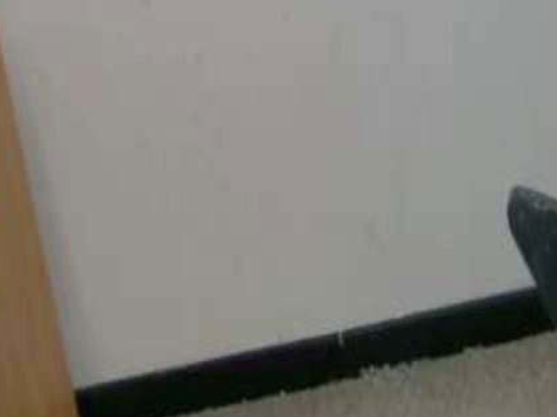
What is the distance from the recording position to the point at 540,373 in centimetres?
88.6

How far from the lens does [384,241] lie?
0.873 metres

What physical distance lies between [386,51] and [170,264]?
1.091 feet

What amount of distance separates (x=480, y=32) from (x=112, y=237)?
1.597 ft

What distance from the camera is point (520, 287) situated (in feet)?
3.038

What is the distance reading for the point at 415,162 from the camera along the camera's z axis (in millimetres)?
846

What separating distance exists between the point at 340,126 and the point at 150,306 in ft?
0.979

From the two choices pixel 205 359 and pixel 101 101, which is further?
pixel 205 359

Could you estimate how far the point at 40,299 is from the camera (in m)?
0.716

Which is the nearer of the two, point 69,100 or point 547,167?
point 69,100

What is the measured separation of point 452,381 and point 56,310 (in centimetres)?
52.2

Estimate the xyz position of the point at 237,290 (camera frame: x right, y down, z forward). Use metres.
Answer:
(-0.056, 0.080, 0.859)

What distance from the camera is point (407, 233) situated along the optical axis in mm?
875

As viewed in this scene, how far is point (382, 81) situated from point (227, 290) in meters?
0.278

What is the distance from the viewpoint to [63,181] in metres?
0.771

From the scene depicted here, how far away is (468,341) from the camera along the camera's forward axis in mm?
938

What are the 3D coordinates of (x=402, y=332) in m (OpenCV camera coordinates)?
(0.165, 0.125, 0.918)

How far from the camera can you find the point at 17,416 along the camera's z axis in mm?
597

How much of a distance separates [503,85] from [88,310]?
563 mm

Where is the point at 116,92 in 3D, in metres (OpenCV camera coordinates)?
(-0.192, -0.103, 0.750)
